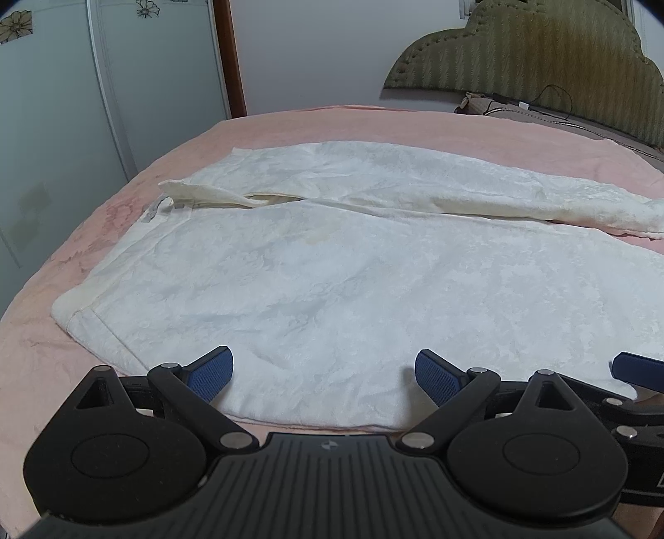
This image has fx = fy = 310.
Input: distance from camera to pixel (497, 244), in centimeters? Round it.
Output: 24 centimeters
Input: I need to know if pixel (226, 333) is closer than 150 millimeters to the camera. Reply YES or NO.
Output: NO
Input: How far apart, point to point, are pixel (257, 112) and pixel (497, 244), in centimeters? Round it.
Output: 158 centimeters
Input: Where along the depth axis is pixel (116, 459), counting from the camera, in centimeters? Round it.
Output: 4 centimeters
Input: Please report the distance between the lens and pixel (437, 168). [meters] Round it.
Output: 0.31 meters
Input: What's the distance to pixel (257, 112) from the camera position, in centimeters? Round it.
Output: 146 centimeters
